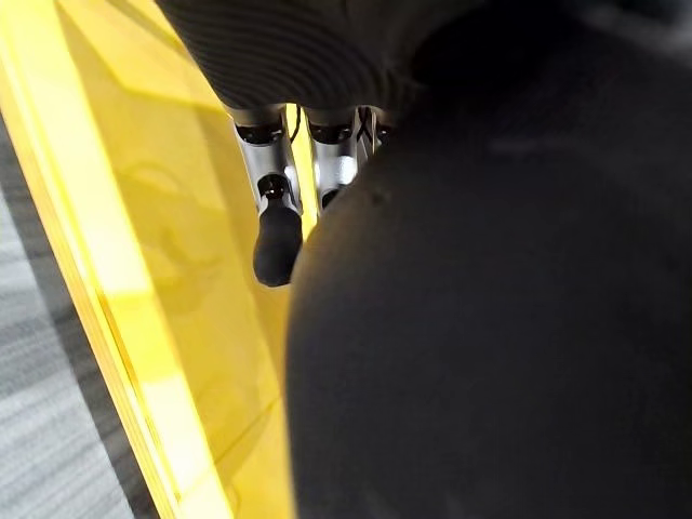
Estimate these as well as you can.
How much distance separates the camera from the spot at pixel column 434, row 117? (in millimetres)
Approximately 64 mm
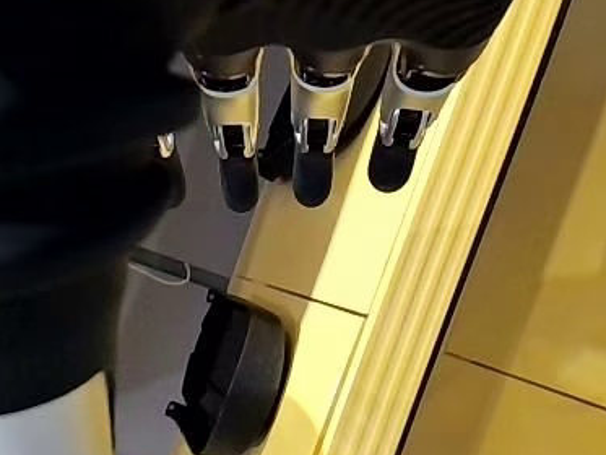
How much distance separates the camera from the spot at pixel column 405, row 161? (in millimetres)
Approximately 162 mm
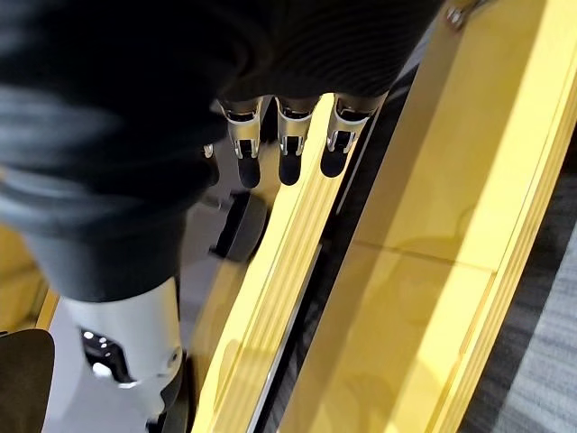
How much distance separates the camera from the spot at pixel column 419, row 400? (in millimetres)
Approximately 458 mm
